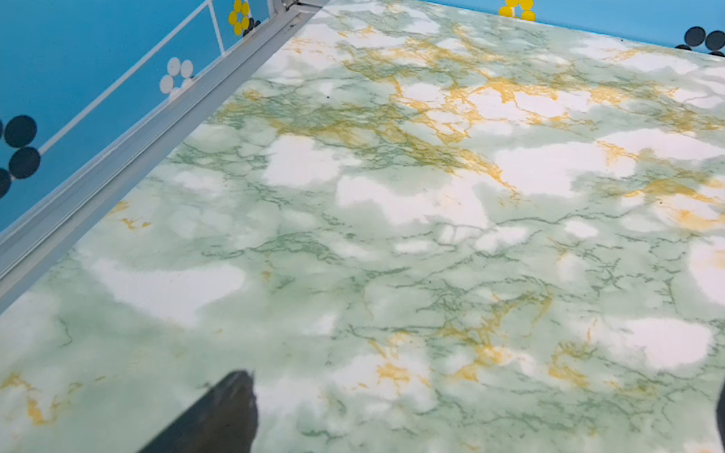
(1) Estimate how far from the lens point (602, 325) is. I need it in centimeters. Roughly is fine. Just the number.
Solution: 21
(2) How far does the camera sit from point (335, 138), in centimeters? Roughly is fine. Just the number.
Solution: 30
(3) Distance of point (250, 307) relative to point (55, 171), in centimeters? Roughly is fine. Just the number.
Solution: 18
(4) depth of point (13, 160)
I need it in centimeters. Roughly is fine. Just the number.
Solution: 31
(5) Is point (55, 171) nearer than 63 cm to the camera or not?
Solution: Yes
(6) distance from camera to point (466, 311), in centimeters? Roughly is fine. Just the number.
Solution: 22
